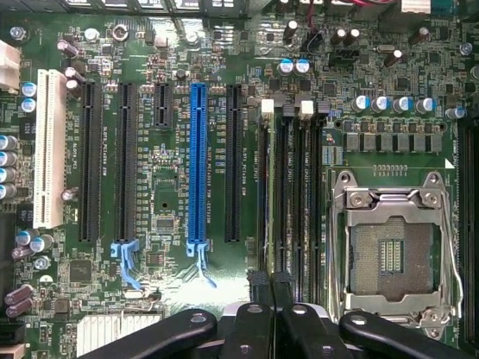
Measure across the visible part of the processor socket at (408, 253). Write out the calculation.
True size ≈ 7.8 cm
Opposite edges: (327, 253), (453, 254)
Size in pixels = √((453 − 327)² + (254 − 253)²) = 126 px
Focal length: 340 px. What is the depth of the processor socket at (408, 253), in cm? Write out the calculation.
Depth = focal length × true size ÷ size in pixels = 340 × 7.8 ÷ 126 = 21.0 cm
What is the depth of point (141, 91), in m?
0.200
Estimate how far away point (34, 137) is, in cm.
19.4
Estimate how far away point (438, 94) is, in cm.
21.2
